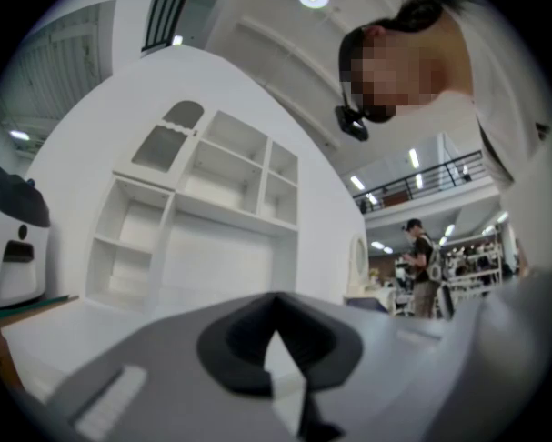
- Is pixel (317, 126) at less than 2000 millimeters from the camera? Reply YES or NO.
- NO.
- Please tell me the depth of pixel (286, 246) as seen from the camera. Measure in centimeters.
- Approx. 87.2 centimeters.
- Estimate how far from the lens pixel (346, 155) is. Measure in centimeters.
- Approx. 525.8 centimeters.
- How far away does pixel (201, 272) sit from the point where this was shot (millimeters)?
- Approx. 662 millimeters.
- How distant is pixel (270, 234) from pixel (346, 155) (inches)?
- Approx. 239.4 inches.
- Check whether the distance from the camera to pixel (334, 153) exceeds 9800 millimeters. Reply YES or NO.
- NO.
